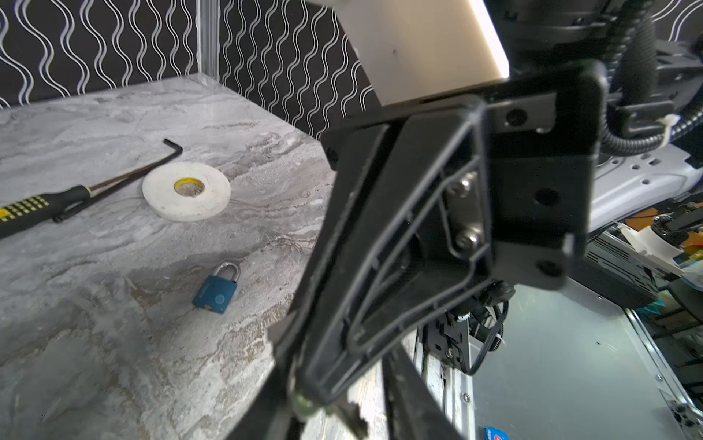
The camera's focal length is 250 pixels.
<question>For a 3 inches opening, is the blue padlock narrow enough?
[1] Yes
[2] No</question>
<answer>1</answer>
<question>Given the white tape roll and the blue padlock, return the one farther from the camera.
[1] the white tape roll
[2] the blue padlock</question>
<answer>1</answer>
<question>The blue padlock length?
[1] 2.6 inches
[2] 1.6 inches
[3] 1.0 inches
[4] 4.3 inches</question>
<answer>1</answer>
